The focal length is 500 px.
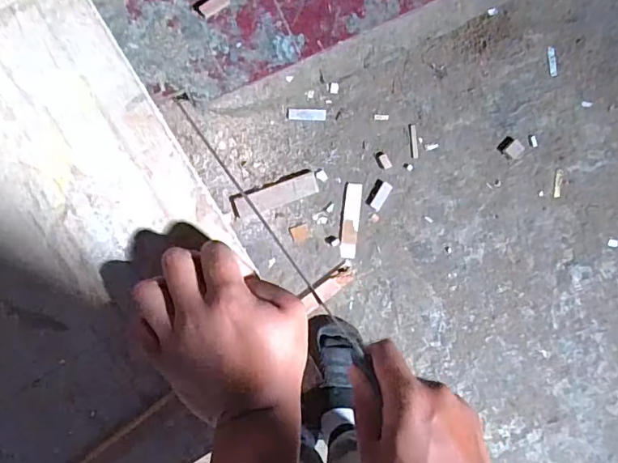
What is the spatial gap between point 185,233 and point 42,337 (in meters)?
0.126

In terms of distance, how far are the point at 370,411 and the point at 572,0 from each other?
112.0 centimetres

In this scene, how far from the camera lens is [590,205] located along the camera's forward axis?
113.8 cm

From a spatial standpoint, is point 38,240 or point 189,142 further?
point 189,142

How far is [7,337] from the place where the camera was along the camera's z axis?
1.175ft

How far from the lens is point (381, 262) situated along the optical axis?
1.095 metres

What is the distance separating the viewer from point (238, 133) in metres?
1.042

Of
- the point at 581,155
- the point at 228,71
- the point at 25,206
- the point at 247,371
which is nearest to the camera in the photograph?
the point at 247,371

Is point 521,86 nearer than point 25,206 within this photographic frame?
No

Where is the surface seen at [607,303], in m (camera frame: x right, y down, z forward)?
(0.687, 0.167, 1.150)

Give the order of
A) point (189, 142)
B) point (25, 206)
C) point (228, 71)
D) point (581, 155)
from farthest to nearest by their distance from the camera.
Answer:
point (581, 155)
point (189, 142)
point (228, 71)
point (25, 206)

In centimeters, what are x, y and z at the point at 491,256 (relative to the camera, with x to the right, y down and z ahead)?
(40.9, 5.5, 111.9)

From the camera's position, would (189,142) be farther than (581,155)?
No

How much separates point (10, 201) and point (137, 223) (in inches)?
3.39

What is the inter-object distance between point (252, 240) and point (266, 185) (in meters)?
0.122

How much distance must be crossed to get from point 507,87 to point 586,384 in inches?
27.80

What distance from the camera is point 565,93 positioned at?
111.9 cm

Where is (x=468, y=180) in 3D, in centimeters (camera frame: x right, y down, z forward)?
(35.2, -11.4, 110.1)

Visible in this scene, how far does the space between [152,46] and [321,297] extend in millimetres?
736

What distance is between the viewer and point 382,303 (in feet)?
3.607

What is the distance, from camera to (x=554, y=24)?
1102 millimetres

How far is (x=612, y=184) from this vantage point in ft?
3.726

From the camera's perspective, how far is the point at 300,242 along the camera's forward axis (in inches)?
42.36
